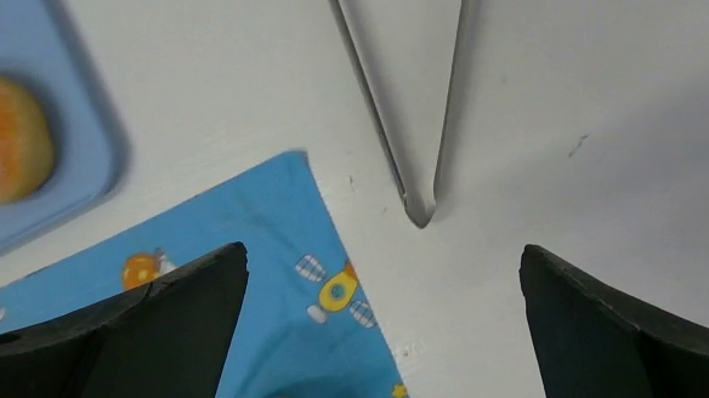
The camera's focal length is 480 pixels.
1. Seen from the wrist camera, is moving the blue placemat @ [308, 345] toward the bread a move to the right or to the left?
left
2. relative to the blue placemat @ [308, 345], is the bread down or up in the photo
up
